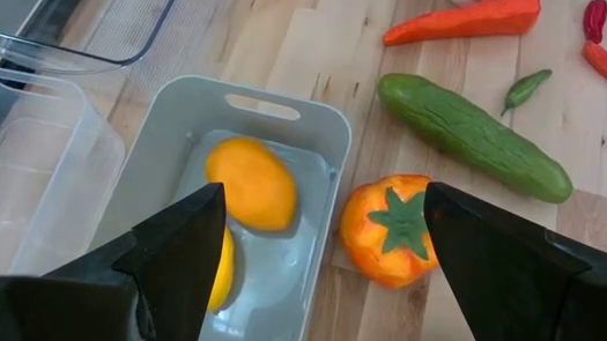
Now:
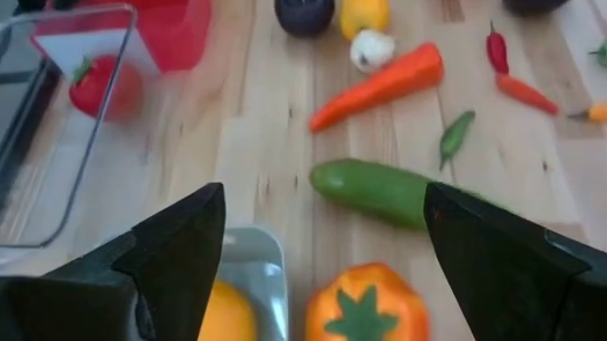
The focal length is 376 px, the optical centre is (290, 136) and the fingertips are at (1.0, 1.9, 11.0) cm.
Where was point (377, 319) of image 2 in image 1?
[418, 219]
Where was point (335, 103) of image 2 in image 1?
[415, 22]
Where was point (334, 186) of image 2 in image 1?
[401, 96]
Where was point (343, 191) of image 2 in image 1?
[409, 103]
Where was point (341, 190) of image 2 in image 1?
[407, 101]
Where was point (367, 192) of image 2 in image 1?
[431, 111]
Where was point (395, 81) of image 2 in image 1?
[485, 18]
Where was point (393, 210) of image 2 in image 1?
[451, 135]
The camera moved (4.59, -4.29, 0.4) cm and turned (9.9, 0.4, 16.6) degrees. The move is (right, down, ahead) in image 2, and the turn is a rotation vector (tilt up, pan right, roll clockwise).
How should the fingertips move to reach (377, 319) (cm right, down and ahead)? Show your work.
In image 1: (418, 219)
Lens distortion: small
Without the rotation = (418, 219) rotated by (-9.9, -0.4, -16.6) degrees = (450, 247)
Parallax in x = 450 − 377 = 73 px
Pixels from centre = 450 − 290 = 160 px
Depth = (focal length × move right − pixels from centre × move ahead) / parallax = (376 × 4.59 − 160 × 0.4) / 73 = (1725.84 − 64) / 73 = 1661.84 / 73 = 22.8 cm
Right of the camera = (x − centre x) × depth / focal length = (377 − 290) × 22.8 / 376 = 5.3 cm
Down from the camera = (y − centre y) × depth / focal length = (319 − 136) × 22.8 / 376 = 11.1 cm
From the fingertips = (right, down, depth) − fingertips = (5.3, 11.1, 22.8) − (1.0, 1.9, 11.0) = (4.3, 9.2, 11.8) cm
Would the fingertips close on that exact spot? no
